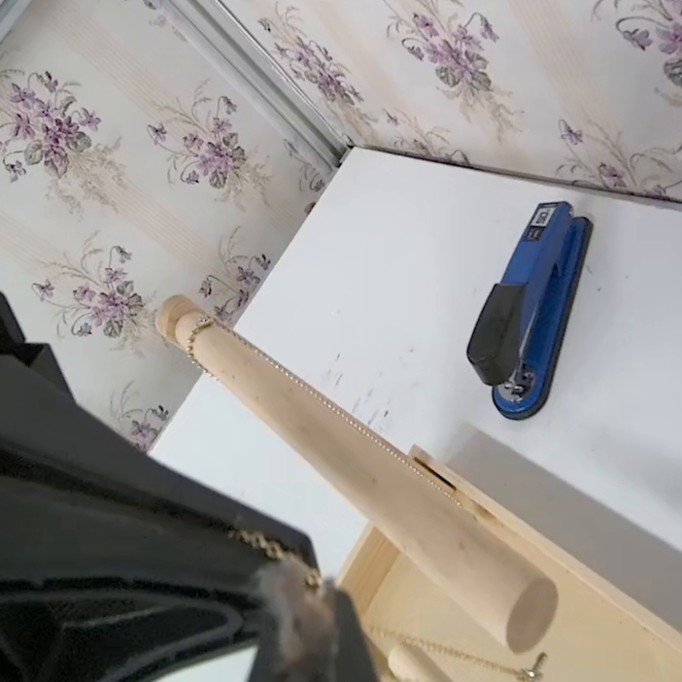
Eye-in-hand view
how long is the blue stapler actually, not in the image
A) 0.149 m B) 0.227 m C) 0.347 m D) 0.098 m
=> A
